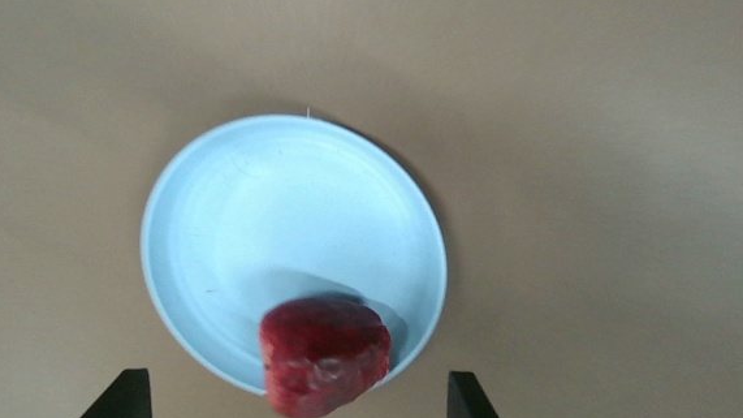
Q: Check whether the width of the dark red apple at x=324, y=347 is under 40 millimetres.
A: Nope.
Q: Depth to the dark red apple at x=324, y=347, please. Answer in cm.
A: About 30.3 centimetres.
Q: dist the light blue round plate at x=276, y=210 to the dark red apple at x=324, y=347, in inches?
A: About 3.6 inches.
